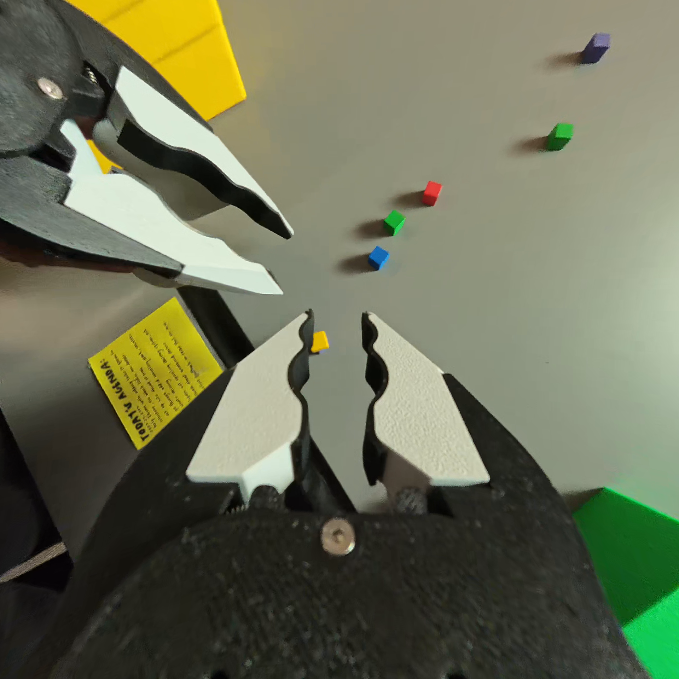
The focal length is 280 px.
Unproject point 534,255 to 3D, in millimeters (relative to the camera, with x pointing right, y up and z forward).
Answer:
(131, 56, 191)

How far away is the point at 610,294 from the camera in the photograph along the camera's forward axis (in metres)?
0.183

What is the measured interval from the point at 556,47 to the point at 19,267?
43.6 cm

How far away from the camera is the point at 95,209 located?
0.101 metres

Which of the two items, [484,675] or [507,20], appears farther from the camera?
[507,20]

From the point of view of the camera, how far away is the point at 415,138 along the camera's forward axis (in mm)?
208

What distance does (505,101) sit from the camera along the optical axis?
205 millimetres

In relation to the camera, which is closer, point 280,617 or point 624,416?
point 280,617

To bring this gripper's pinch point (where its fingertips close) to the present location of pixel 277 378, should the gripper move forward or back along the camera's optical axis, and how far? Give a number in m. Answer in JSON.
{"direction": "back", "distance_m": 0.062}

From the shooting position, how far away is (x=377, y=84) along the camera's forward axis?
0.708 feet

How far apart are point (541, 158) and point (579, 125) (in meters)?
0.035

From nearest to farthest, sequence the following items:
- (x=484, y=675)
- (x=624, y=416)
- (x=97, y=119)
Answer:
(x=484, y=675)
(x=97, y=119)
(x=624, y=416)

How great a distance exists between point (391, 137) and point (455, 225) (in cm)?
8.3

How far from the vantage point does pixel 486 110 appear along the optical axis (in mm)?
206

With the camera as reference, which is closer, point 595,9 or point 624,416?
point 624,416

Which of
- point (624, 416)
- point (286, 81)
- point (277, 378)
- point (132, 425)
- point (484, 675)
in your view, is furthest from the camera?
point (286, 81)

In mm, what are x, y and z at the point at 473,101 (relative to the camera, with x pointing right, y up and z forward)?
(97, 174, 208)

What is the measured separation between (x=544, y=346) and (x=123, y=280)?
0.982ft

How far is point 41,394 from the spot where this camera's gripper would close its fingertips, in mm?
231

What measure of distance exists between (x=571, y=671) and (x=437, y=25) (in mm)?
338

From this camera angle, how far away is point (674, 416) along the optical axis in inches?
6.74

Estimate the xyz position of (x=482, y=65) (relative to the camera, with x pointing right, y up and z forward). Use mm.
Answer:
(105, 202, 210)

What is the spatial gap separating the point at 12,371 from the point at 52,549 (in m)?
0.133

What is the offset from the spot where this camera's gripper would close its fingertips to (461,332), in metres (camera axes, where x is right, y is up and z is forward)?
(0.081, -0.010, 0.036)

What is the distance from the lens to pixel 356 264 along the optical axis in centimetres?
20.1

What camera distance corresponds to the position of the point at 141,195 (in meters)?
0.113

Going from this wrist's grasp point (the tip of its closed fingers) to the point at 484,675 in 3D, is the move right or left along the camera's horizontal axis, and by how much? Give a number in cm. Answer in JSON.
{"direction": "right", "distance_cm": 1.9}
